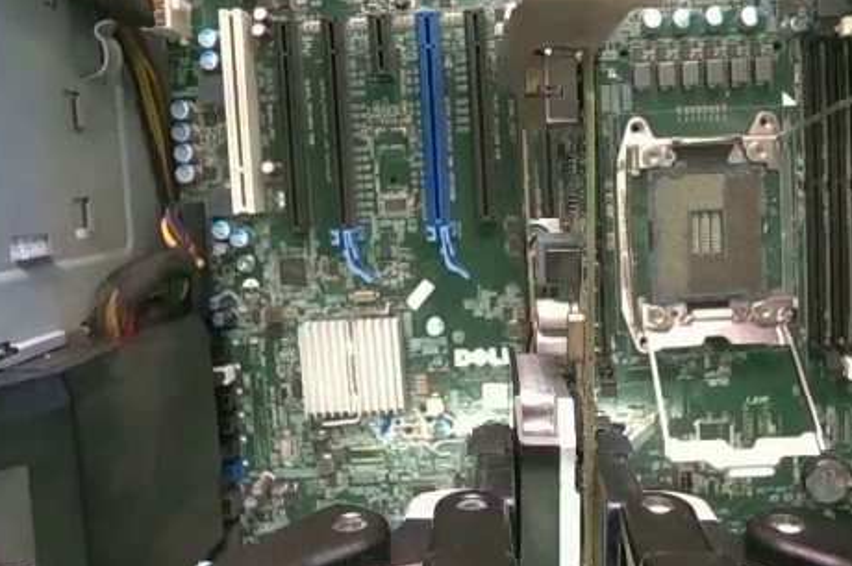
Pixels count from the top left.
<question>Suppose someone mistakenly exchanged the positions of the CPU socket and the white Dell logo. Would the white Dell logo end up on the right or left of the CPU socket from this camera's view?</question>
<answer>right</answer>
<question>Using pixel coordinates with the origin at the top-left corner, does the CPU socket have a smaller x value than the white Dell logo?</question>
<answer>no</answer>
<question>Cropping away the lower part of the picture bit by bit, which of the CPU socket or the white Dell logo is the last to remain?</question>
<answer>the CPU socket</answer>
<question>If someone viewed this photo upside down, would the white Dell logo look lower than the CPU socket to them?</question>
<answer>no</answer>
